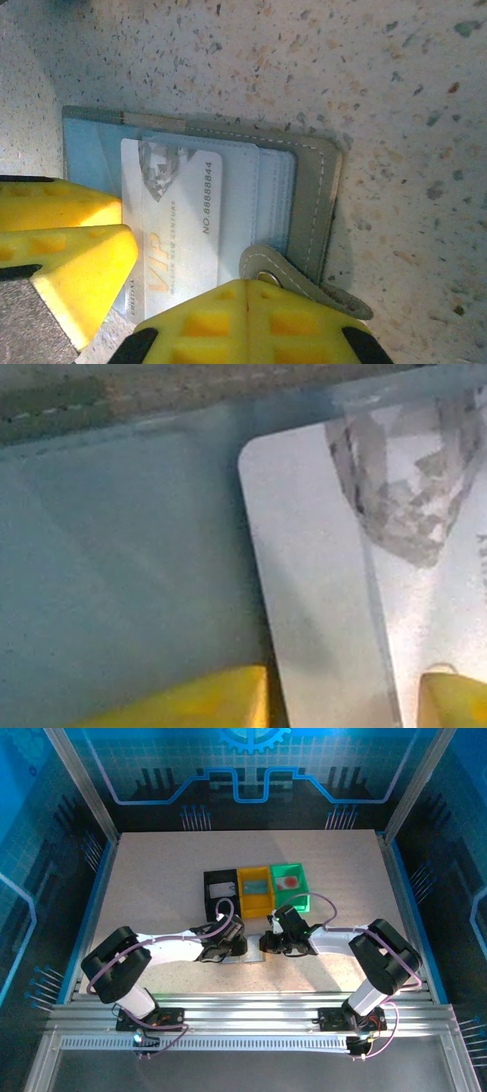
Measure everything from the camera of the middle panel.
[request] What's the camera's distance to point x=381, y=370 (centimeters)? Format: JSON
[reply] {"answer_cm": 10.1}
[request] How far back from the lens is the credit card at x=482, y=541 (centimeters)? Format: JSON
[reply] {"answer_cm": 10.9}
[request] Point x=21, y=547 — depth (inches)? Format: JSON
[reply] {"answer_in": 3.7}
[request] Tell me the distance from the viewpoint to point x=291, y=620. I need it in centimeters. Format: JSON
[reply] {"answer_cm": 10.4}
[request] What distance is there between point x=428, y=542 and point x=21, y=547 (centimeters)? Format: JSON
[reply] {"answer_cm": 5.6}
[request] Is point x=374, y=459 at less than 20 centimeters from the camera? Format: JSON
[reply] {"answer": true}
